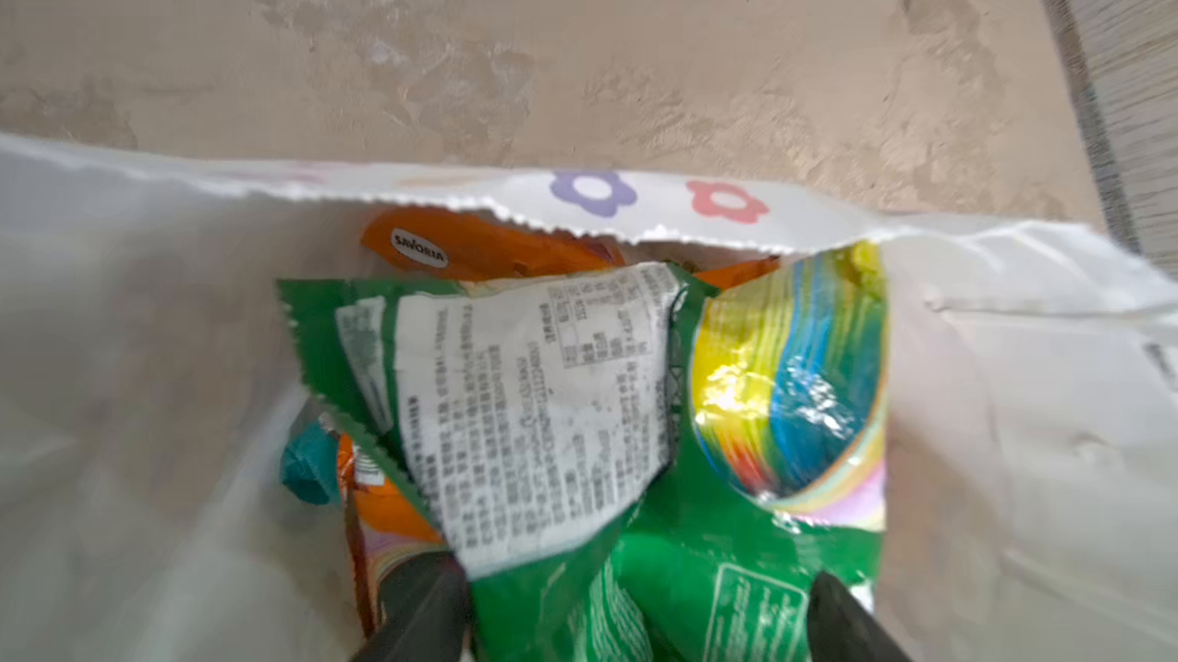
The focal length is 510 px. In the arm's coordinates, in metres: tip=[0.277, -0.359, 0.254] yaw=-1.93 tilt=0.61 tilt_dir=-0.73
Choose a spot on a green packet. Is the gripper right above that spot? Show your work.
Green packet: pixel (525, 394)
Spot straight below the gripper: (608, 571)
Offset right in the picture ≈ -0.019 m
Offset up in the picture ≈ 0.036 m
Picture right, in the arm's axes = (cos(yaw), sin(yaw)) = (cos(-1.93), sin(-1.93)) = (-0.352, -0.936)
Picture up, in the arm's axes = (-sin(yaw), cos(yaw)) = (0.936, -0.352)
Move = offset right × picture right + offset up × picture up = -0.019 × (-0.352, -0.936) + 0.036 × (0.936, -0.352) = (0.040, 0.005) m
Target = tip + move = (0.277, -0.359) + (0.040, 0.005) = (0.317, -0.354) m
Length of the move = √(0.040² + 0.005²) = 0.040 m
Lined up (within 0.02 m)? 0.040 ≥ 0.02, so no
